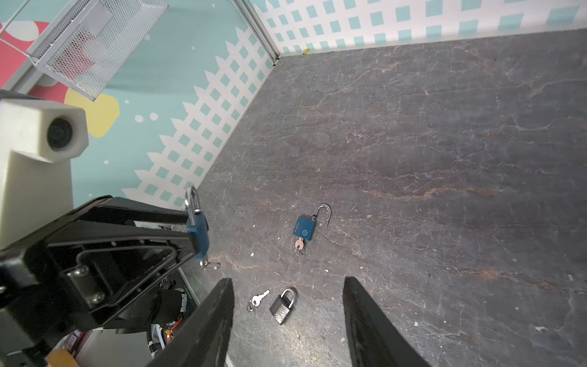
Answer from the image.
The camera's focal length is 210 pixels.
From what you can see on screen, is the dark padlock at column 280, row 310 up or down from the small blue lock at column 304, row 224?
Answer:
down
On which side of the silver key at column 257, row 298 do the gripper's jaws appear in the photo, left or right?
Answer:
right
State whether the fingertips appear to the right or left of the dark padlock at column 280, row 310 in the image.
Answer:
right
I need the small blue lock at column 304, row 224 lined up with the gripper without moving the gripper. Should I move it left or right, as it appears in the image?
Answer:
left
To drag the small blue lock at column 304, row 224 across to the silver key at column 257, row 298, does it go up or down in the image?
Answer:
down
